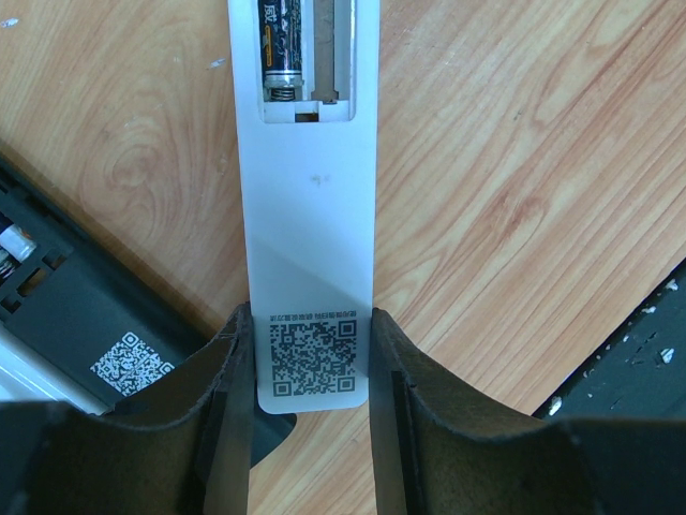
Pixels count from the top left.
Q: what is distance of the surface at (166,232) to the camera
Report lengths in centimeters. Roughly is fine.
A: The surface at (166,232) sits about 14 centimeters away.
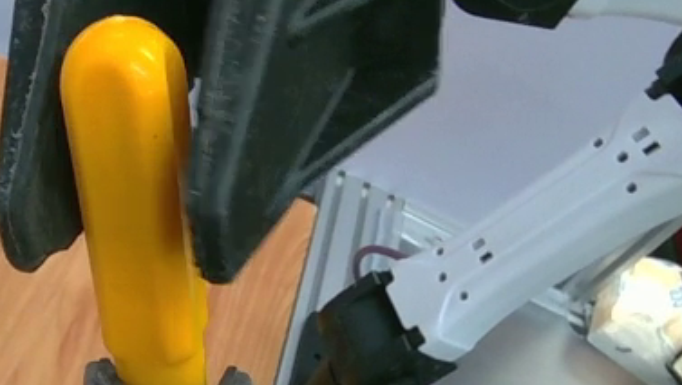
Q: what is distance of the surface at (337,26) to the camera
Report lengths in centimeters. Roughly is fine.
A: The surface at (337,26) sits about 14 centimeters away.
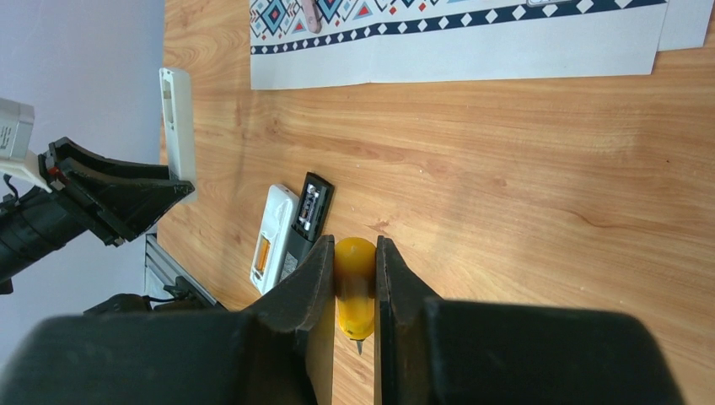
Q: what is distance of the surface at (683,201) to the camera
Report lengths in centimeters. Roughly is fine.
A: The surface at (683,201) sits about 18 centimeters away.
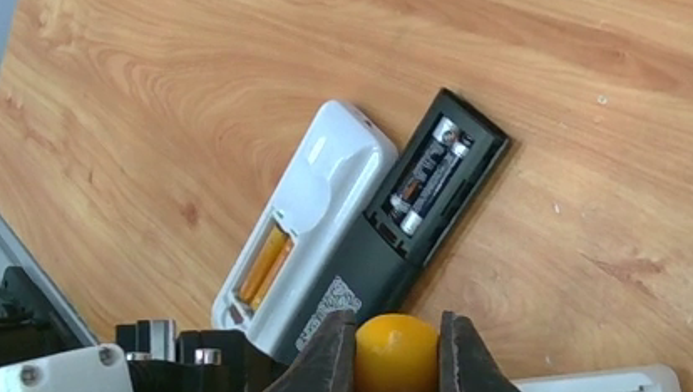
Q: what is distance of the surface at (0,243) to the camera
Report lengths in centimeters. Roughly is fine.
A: The surface at (0,243) sits about 61 centimeters away.
